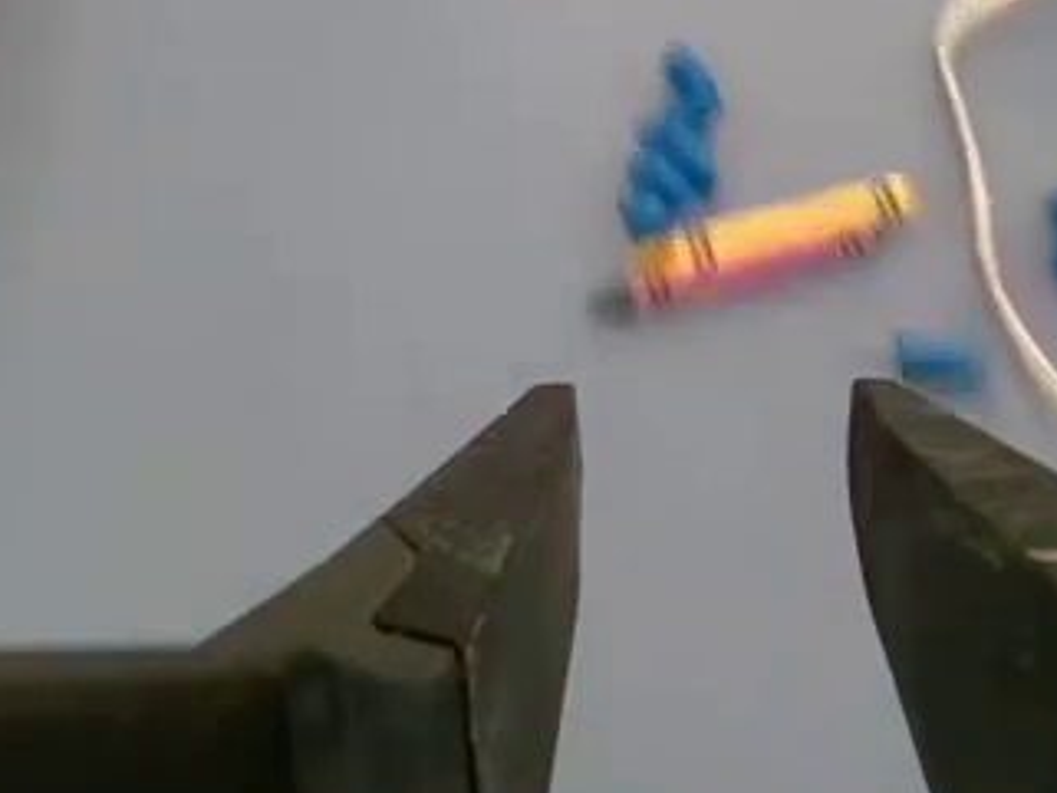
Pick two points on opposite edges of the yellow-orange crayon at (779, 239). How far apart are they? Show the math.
Real span ≈ 9.6 cm
Opposite edges: (618, 286), (916, 201)
Span in pixels = √((916 - 618)² + (286 - 201)²) = 310 px
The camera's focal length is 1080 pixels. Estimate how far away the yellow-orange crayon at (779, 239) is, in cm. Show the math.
Distance from the camera = focal length × real span / span in pixels = 1080 × 9.6 / 310 = 33.4 cm
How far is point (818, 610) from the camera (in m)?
0.27
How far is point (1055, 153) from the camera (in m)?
0.35
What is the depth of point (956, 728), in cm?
8.1
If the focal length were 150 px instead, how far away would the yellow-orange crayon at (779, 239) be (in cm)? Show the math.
Distance from the camera = focal length × real span / span in pixels = 150 × 9.6 / 310 = 4.6 cm
